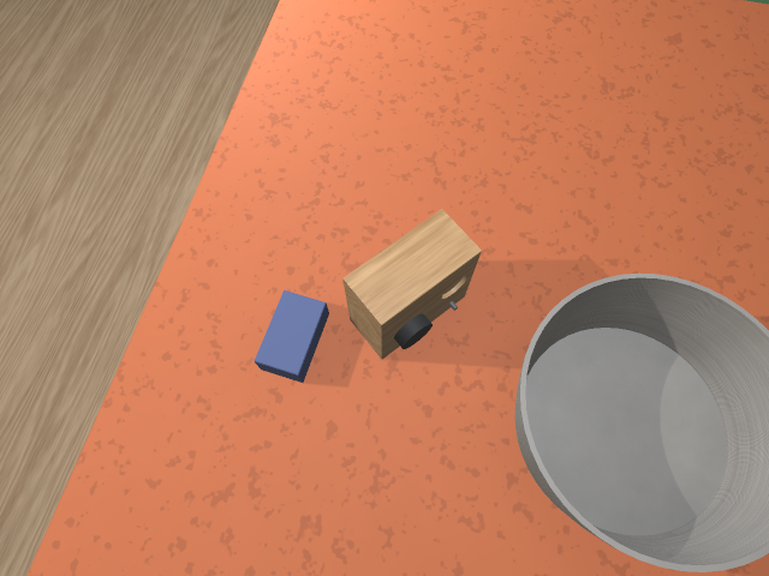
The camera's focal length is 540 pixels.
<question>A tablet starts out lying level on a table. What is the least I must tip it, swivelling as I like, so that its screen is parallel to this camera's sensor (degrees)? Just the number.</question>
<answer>23</answer>
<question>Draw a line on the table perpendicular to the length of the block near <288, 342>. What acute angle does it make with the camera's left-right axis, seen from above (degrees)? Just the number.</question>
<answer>18</answer>
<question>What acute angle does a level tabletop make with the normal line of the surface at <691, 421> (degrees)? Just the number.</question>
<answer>90</answer>
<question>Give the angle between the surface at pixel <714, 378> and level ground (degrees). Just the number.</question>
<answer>79</answer>
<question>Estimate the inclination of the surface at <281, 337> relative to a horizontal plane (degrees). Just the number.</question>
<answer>0</answer>
